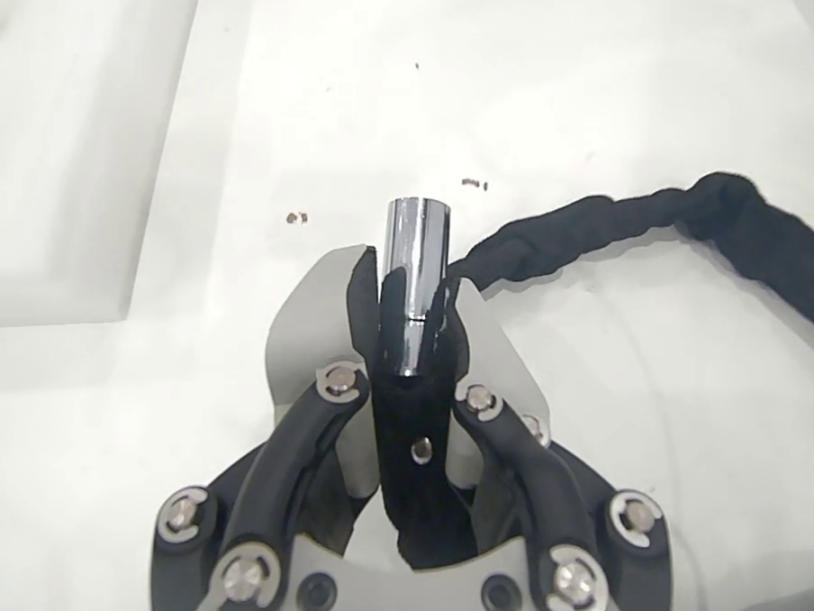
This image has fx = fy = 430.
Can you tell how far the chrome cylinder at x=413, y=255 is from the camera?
About 12.6 centimetres
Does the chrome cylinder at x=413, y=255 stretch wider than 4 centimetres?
Nope
